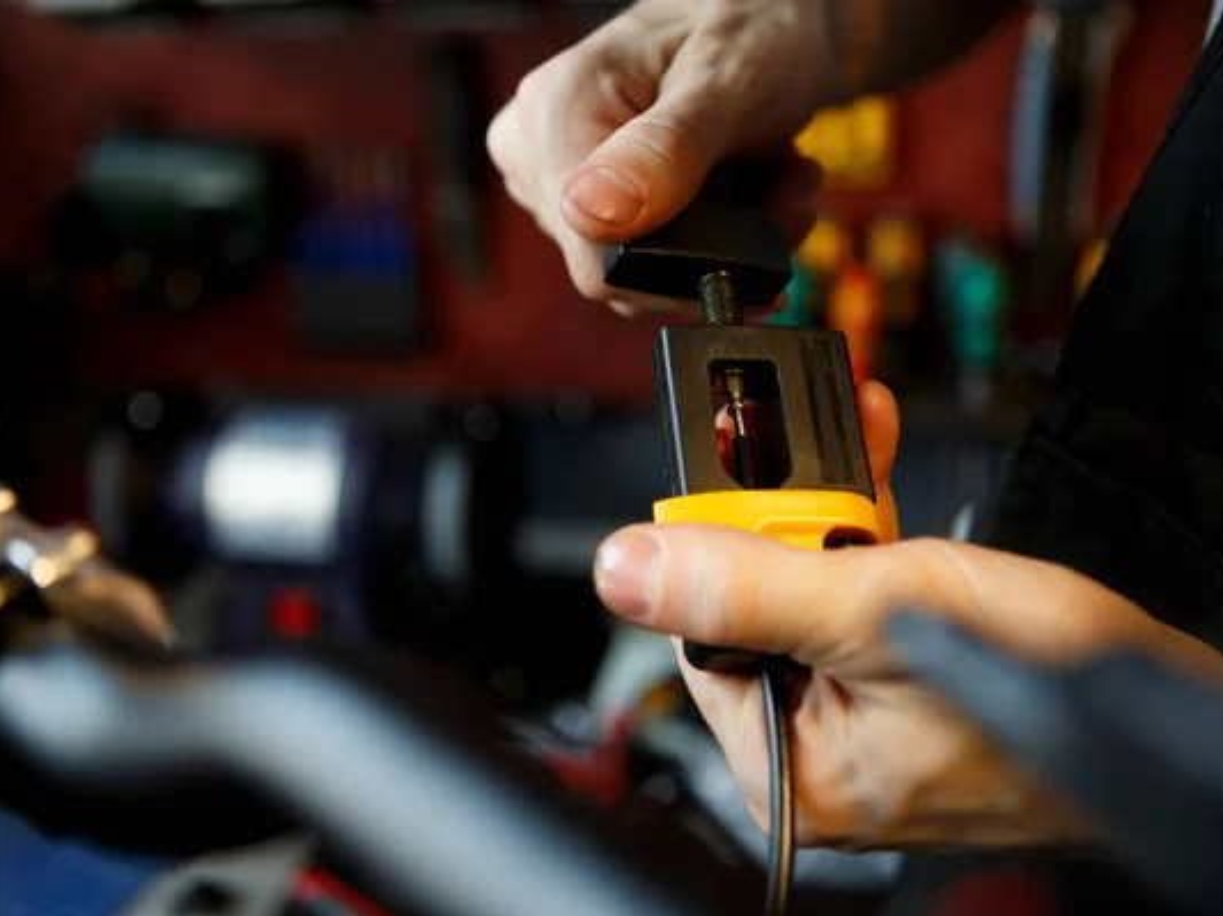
How long is the yellow and black tool at (756, 393), as best you can tell?
87 millimeters.
How wide must the gripper open to fit around the yellow and black tool at (756, 393)?
36 millimeters.
Do you know how wide the black tool housing at (790, 389) is?
40 millimeters.
Next, the distance between the yellow plastic tool body at (781, 515) and the yellow and black tool at (756, 393).
40 millimeters.
